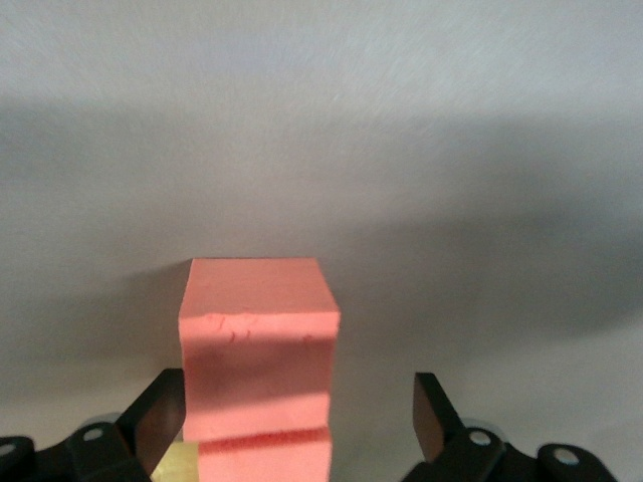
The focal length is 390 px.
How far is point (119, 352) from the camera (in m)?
0.199
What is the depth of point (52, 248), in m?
0.174
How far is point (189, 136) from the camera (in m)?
0.170
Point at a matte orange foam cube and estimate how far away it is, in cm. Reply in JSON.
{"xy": [259, 318], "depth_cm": 13.7}
